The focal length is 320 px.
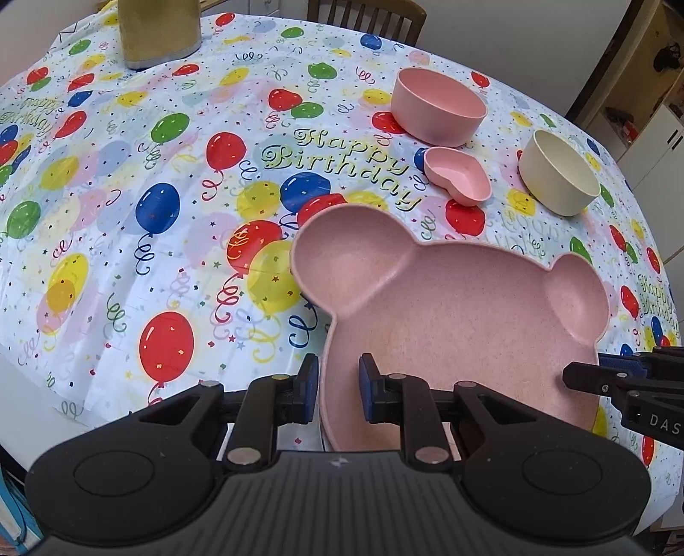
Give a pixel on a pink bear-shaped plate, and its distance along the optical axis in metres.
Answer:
[462,316], 0.188 metres

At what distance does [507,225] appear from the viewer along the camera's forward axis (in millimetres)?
290

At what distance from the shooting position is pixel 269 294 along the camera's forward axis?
21.7 cm

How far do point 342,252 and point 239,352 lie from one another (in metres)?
0.091

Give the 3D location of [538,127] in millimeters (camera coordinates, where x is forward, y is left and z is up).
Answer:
(429, -349, 276)

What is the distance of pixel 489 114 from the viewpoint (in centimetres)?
40.7

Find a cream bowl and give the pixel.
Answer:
[558,170]

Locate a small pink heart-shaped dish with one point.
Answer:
(457,173)

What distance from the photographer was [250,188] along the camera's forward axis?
0.848 ft

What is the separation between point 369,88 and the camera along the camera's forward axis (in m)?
0.372

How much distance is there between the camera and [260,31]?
17.10 inches

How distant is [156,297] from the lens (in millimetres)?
202

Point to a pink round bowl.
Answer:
[437,104]

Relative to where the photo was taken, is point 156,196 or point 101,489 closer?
point 101,489

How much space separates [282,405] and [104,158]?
1.070ft

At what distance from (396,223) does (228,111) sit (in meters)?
0.244

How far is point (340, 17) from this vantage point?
2.936 feet

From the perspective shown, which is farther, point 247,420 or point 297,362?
point 297,362

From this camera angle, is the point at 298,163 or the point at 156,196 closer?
the point at 156,196

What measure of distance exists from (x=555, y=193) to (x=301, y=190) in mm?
279

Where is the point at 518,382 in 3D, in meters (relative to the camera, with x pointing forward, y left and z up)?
(0.179, -0.118, -0.064)

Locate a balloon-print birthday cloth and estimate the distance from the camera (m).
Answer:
(170,192), 0.230 m
